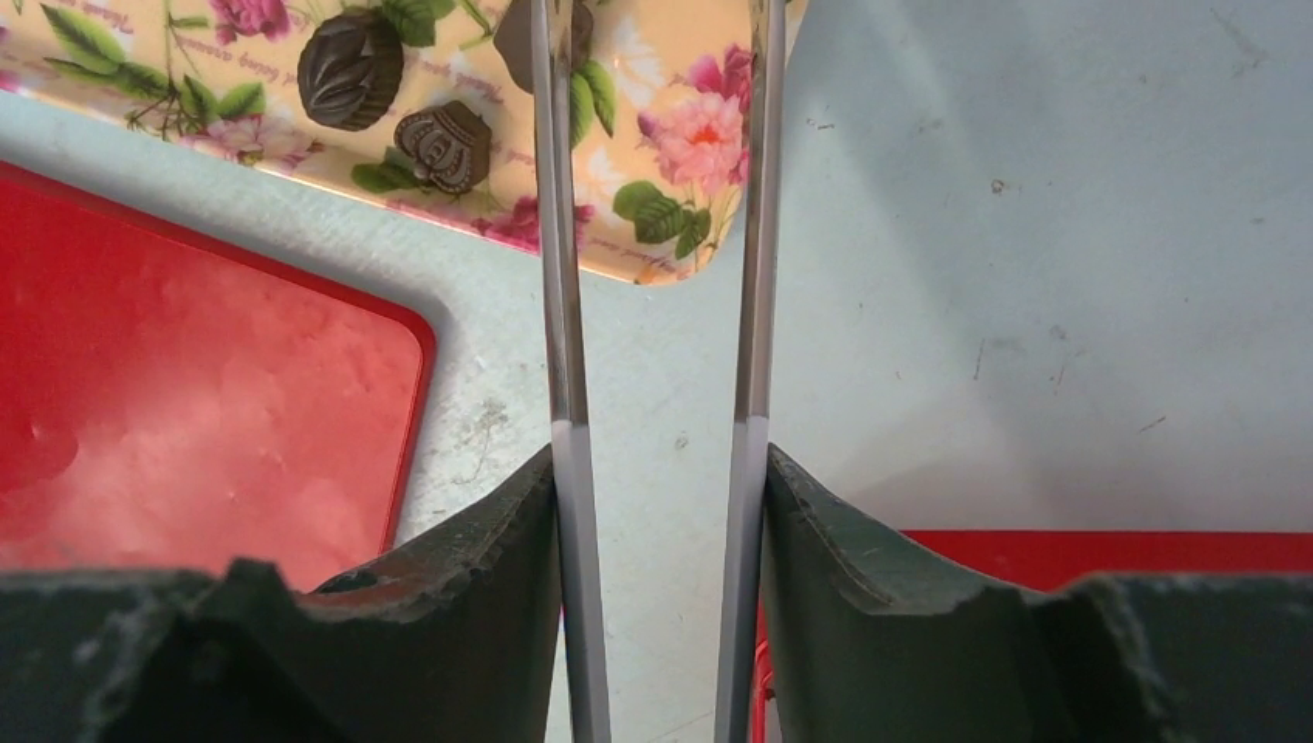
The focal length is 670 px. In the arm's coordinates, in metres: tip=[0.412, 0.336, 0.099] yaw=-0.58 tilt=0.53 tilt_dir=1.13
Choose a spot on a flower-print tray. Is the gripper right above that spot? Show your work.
Flower-print tray: pixel (175, 68)
Spot straight below the gripper: (682, 333)
Gap right in the picture ≈ -0.159 m
Gap up in the picture ≈ 0.087 m
Picture right, in the arm's axes = (cos(yaw), sin(yaw)) = (cos(-0.58), sin(-0.58)) = (0.836, -0.548)
Picture up, in the arm's axes = (-sin(yaw), cos(yaw)) = (0.548, 0.836)
Move = gap right × picture right + gap up × picture up = -0.159 × (0.836, -0.548) + 0.087 × (0.548, 0.836) = (-0.085, 0.160) m
Target = tip + move = (0.412, 0.336) + (-0.085, 0.160) = (0.327, 0.496) m
Length of the move = √((-0.085)² + 0.160²) = 0.181 m
Lined up (within 0.02 m)? 0.181 ≥ 0.02, so no
